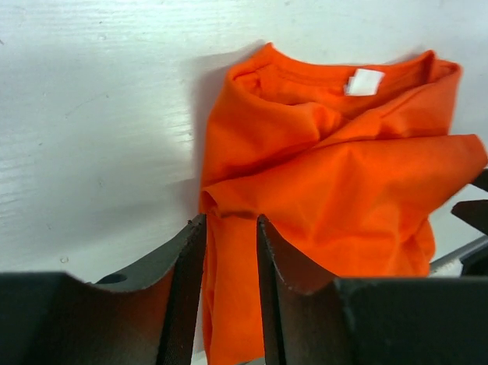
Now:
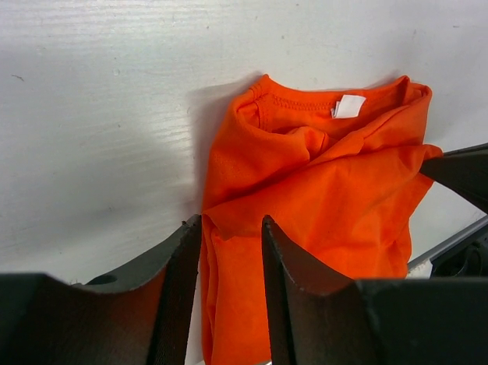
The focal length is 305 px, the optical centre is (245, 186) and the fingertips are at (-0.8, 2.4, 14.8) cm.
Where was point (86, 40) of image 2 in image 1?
[68, 2]
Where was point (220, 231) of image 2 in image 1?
[220, 210]
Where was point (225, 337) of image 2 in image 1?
[225, 326]
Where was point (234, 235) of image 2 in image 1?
[234, 216]
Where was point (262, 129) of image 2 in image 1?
[264, 102]
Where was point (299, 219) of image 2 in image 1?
[306, 203]
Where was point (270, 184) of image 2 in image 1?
[274, 165]
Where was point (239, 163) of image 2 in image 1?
[240, 139]
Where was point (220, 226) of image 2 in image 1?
[220, 204]
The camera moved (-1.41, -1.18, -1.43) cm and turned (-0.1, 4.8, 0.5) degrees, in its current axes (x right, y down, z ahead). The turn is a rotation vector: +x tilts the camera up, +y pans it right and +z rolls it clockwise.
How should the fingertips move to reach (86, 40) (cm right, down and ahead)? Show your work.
Match in image 1: (68, 2)
Lens distortion: small
Without the rotation = (68, 2) rotated by (0.1, -4.8, -0.5) degrees = (30, -7)
Parallax in x = 30 - 86 = -56 px
Pixels from centre = 30 - 245 = -215 px
Depth = (focal length * move right - pixels from centre * move ahead) / parallax = (305 * (-1.41) - (-215) * (-1.43)) / (-56) = (-430.05 - 307.45) / (-56) = -737.5 / (-56) = 13.2 cm
Right of the camera = (x - centre x) * depth / focal length = (86 - 245) * 13.2 / 305 = -6.9 cm
Down from the camera = (y - centre y) * depth / focal length = (40 - 186) * 13.2 / 305 = -6.3 cm
Offset = (right, down, depth) - fingertips = (-6.9, -6.3, 13.2) - (-0.8, 2.4, 14.8) = (-6.1, -8.7, -1.6) cm
If I closed now, would that point be between the fingertips? no
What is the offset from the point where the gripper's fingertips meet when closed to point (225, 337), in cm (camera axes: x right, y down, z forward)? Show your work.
Match in image 1: (225, 326)
Lens distortion: small
Without the rotation = (225, 326) rotated by (0.1, -4.8, -0.5) degrees = (200, 327)
Parallax in x = 200 - 225 = -25 px
Pixels from centre = 200 - 245 = -45 px
Depth = (focal length * move right - pixels from centre * move ahead) / parallax = (305 * (-1.41) - (-45) * (-1.43)) / (-25) = (-430.05 - 64.35) / (-25) = -494.4 / (-25) = 19.8 cm
Right of the camera = (x - centre x) * depth / focal length = (225 - 245) * 19.8 / 305 = -1.3 cm
Down from the camera = (y - centre y) * depth / focal length = (337 - 186) * 19.8 / 305 = 9.8 cm
Offset = (right, down, depth) - fingertips = (-1.3, 9.8, 19.8) - (-0.8, 2.4, 14.8) = (-0.5, 7.4, 5.0) cm
If I closed now, would that point be between the fingertips? no
